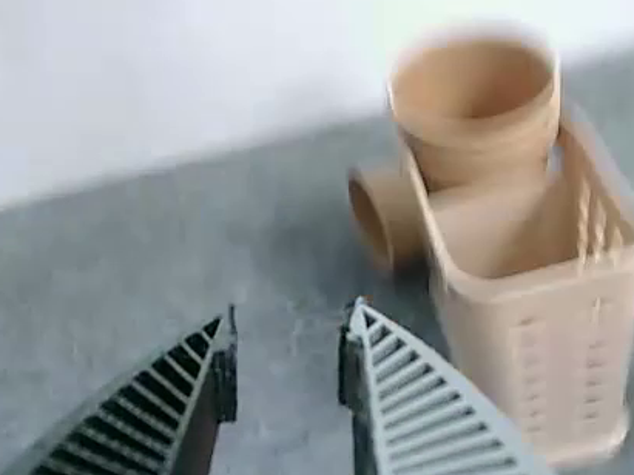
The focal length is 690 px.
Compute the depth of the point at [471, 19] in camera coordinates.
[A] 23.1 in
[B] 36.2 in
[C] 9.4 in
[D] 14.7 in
A
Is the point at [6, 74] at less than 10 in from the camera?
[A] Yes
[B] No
B
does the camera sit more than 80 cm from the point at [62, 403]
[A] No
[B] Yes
A
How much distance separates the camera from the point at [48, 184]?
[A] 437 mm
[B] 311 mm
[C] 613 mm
C
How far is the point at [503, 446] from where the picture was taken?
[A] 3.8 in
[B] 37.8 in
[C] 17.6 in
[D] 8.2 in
A
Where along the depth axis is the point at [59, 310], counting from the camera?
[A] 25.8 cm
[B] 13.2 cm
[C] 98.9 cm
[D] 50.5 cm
D
